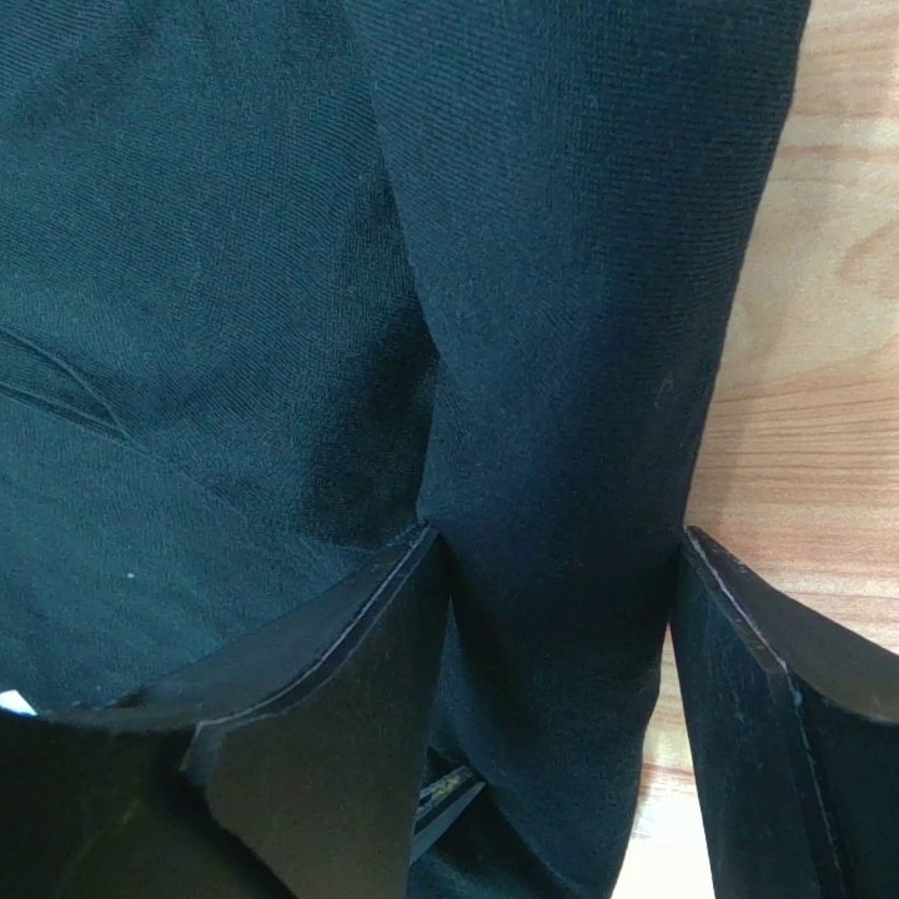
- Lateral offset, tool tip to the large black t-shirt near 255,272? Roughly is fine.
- For the large black t-shirt near 255,272: 6 cm to the left.
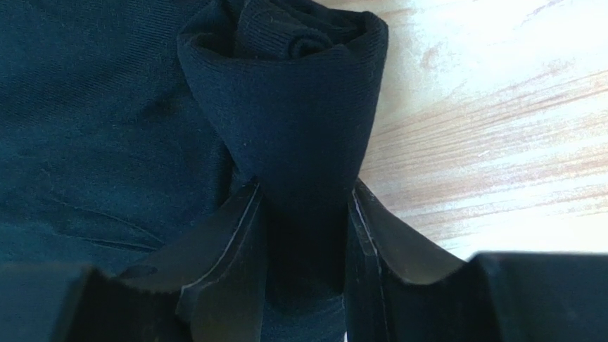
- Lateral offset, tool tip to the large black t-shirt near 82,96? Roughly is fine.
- For the large black t-shirt near 82,96: 8 cm to the left.
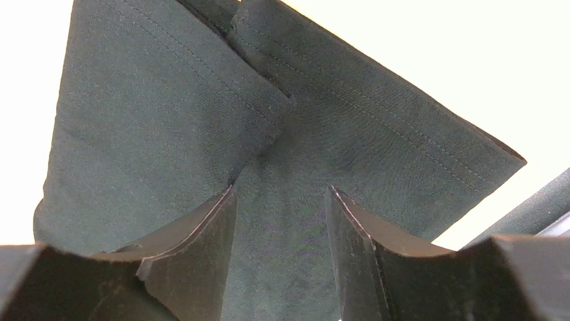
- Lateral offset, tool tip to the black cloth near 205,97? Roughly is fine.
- For the black cloth near 205,97: 4 cm to the left.
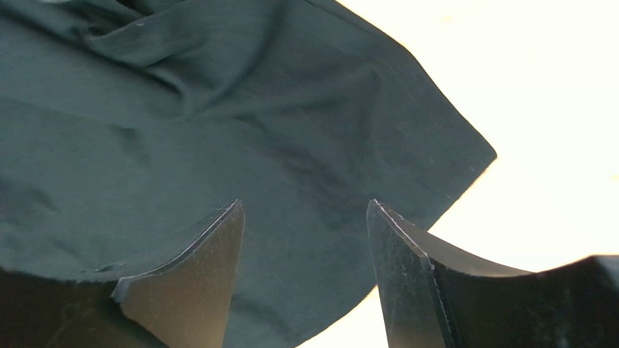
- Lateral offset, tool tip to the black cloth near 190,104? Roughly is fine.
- For the black cloth near 190,104: 10 cm to the left.
